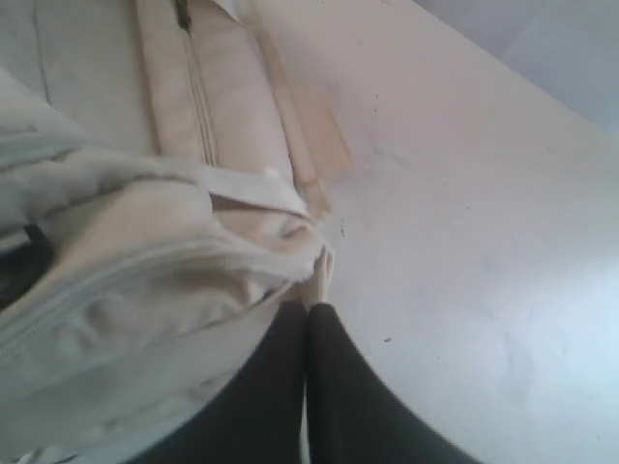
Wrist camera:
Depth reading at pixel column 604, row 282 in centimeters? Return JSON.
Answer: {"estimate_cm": 50}
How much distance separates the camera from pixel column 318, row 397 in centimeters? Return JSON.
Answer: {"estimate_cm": 8}
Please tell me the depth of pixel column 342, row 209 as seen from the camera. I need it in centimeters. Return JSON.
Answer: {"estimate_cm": 45}
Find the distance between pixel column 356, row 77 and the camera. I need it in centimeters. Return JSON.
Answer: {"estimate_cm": 54}
